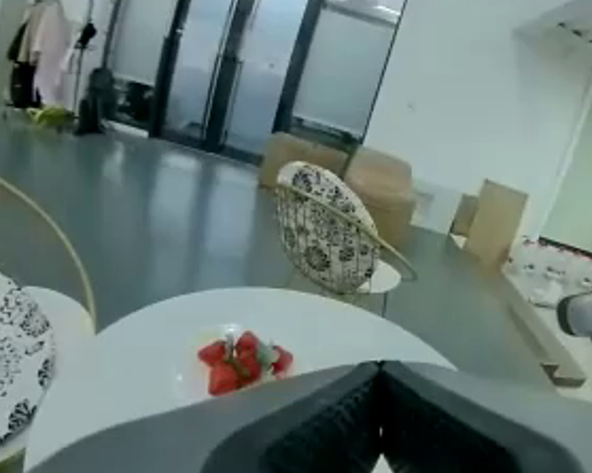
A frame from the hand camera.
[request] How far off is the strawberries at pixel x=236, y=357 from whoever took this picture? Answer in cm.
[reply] 35
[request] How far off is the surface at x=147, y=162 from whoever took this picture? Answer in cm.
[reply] 331
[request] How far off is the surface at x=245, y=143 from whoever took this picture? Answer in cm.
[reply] 382
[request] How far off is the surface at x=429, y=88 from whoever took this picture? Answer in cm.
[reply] 289
